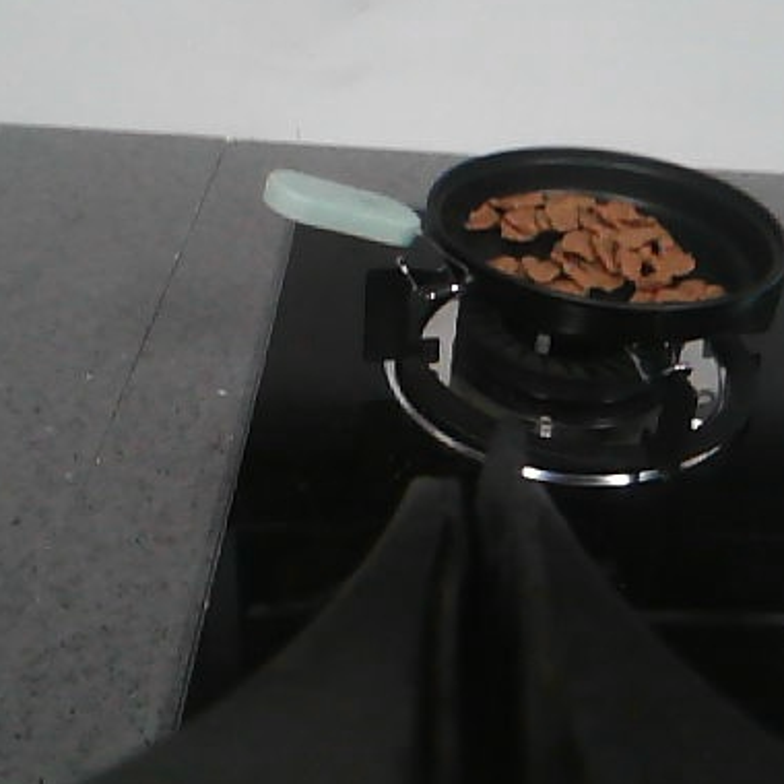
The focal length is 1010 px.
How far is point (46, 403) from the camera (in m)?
0.458
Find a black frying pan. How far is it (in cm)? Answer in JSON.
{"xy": [716, 221], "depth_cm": 50.3}
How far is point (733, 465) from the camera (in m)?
0.459
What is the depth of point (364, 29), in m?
0.682
